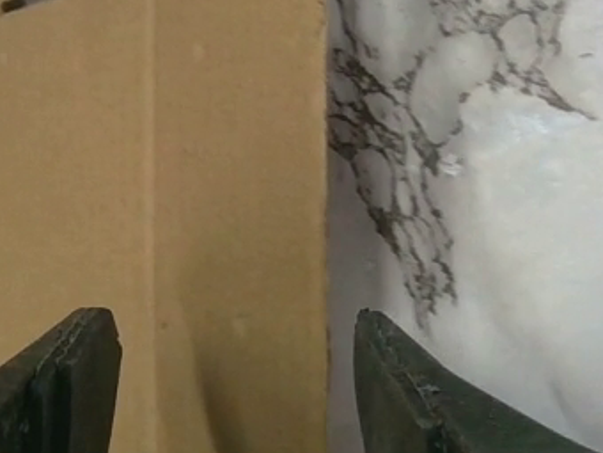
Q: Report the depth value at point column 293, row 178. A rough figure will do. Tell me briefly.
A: Roughly 16 centimetres from the viewpoint.
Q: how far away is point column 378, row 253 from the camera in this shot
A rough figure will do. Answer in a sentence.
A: That's 18 centimetres.
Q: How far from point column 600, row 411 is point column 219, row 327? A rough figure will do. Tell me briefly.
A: approx 8 centimetres
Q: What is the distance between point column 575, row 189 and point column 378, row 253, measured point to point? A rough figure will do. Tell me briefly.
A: roughly 5 centimetres
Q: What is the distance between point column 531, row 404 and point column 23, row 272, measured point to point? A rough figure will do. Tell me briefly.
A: Estimated: 13 centimetres.
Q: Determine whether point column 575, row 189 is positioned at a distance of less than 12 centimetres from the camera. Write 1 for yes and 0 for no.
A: 0
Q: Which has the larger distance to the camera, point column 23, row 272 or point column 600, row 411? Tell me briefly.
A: Point column 23, row 272.
